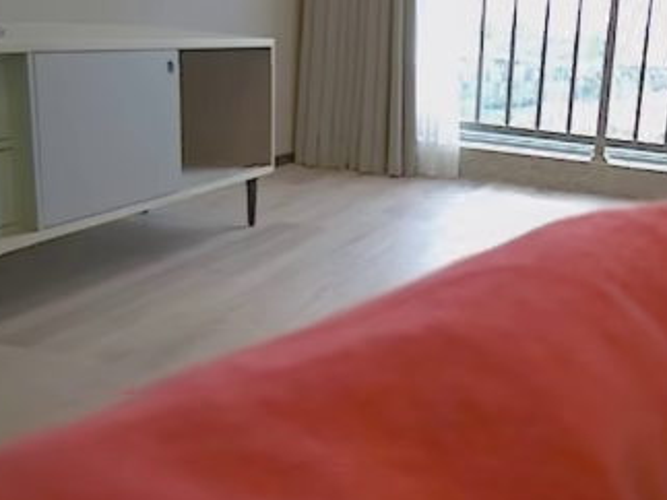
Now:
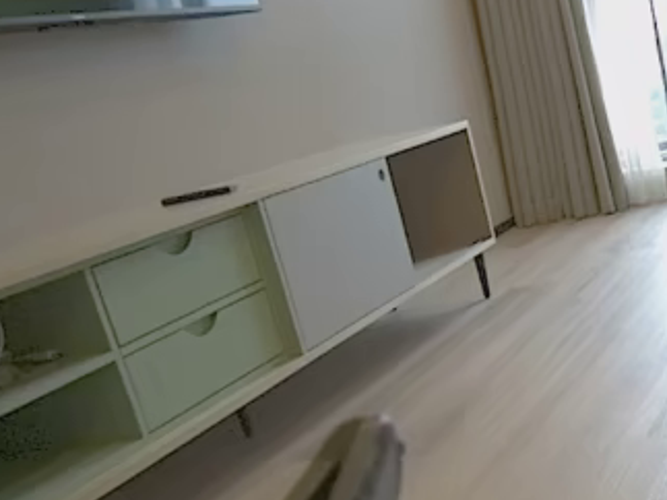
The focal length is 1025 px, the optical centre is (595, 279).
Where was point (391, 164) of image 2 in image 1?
[182, 58]
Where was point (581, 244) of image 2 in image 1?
[360, 198]
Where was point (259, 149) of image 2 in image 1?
[38, 3]
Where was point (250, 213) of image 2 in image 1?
[14, 64]
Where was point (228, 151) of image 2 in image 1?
out of view
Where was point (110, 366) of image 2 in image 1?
out of view
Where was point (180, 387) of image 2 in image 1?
out of view
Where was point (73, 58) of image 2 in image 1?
out of view
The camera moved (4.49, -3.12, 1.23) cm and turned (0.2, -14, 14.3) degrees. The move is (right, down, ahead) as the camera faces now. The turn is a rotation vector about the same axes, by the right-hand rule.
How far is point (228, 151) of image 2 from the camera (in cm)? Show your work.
In image 1: out of view, so can't triangulate
Estimated depth ≈ 234.3 cm
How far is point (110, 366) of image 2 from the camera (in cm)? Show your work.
In image 1: out of view, so can't triangulate
Estimated depth ≈ 155.8 cm
